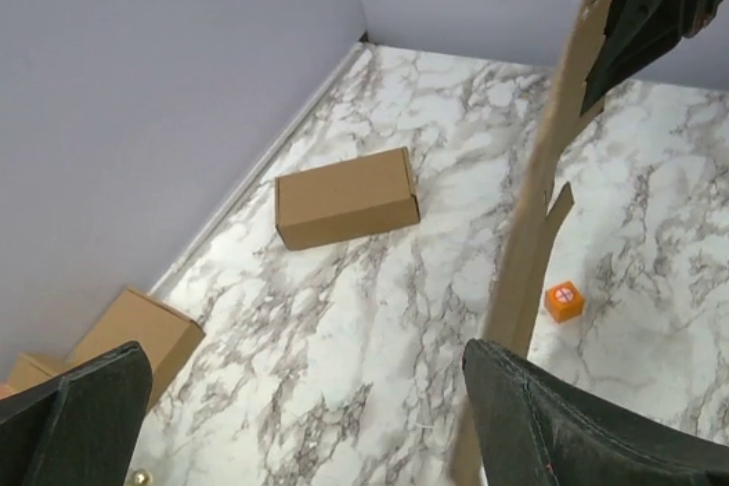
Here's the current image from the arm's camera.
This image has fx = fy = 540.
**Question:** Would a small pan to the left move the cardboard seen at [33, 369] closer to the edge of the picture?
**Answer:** no

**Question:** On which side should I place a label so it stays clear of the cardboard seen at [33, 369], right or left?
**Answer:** right

